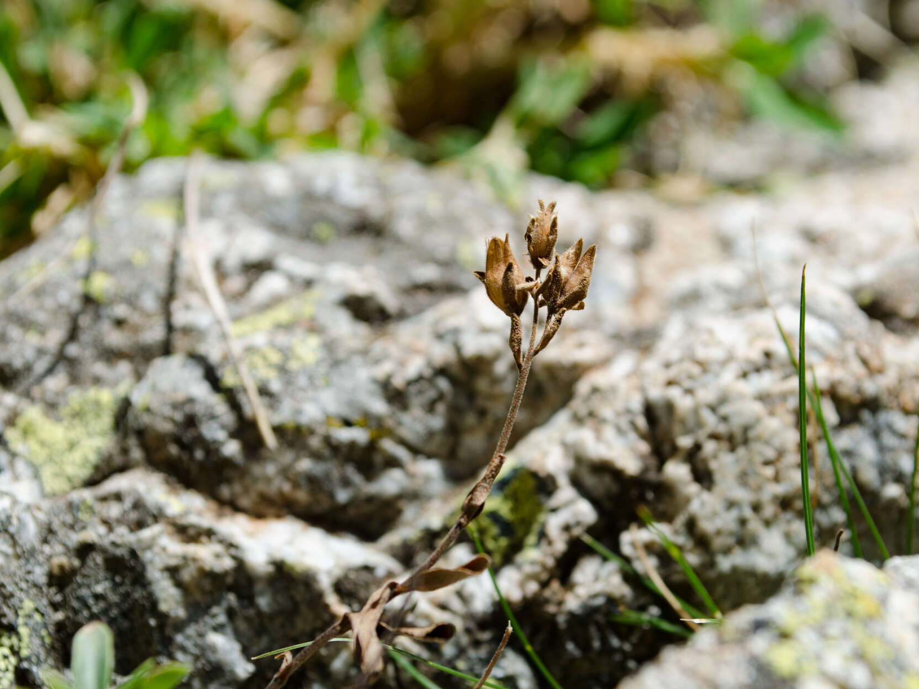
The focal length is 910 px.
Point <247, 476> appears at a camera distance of 0.114 meters.
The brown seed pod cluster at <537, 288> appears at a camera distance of 0.089 meters.
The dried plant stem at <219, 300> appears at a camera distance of 0.121 meters.
